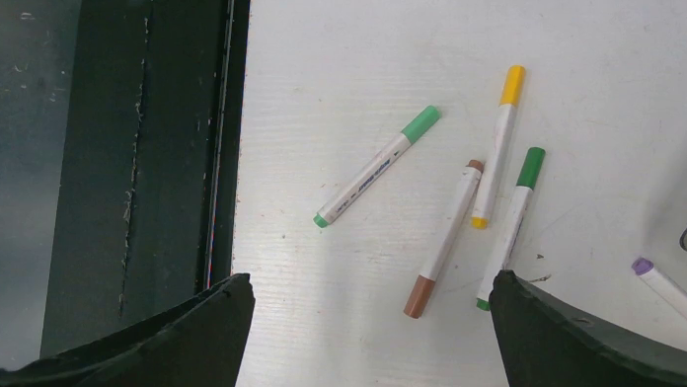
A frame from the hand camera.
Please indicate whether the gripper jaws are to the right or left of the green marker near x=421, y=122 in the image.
left
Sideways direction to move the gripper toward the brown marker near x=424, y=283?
right
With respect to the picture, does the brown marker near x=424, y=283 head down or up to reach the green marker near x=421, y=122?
up
